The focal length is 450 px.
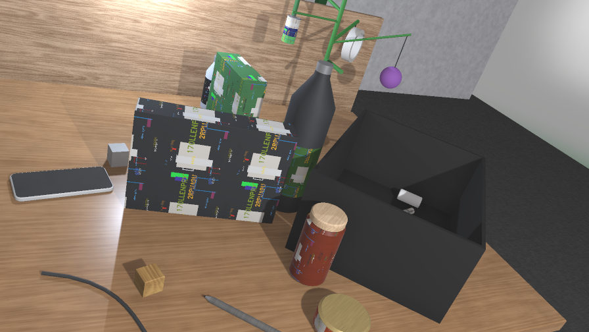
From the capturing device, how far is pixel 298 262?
0.75 meters

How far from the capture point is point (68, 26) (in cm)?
110.9

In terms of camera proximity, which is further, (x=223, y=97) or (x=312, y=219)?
(x=223, y=97)

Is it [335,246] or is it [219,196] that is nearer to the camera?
[335,246]

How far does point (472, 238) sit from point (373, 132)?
40.5cm

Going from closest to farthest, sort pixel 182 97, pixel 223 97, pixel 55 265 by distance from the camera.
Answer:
1. pixel 55 265
2. pixel 223 97
3. pixel 182 97

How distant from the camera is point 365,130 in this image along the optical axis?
111.4cm

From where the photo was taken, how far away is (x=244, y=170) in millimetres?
813

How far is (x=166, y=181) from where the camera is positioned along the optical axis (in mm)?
797

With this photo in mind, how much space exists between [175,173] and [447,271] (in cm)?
48.6

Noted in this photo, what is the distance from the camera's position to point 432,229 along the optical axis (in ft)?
2.35

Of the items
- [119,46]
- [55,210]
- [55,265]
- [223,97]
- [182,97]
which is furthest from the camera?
[182,97]

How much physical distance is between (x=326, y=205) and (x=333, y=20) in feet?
1.88

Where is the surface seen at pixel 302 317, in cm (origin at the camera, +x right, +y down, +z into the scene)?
(1.2, 23.6, 70.7)

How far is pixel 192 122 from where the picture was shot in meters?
0.75

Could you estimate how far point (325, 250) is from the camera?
725 millimetres

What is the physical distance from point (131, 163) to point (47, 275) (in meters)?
0.22

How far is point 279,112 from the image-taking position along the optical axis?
4.527 ft

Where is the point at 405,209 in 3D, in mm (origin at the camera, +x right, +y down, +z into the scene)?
(264, 103, 1078)

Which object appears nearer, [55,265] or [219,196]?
[55,265]

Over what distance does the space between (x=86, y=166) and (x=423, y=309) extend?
685 mm

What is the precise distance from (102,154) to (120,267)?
32.8 centimetres

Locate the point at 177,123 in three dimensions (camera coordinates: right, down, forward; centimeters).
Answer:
(-19.2, -7.0, 74.3)
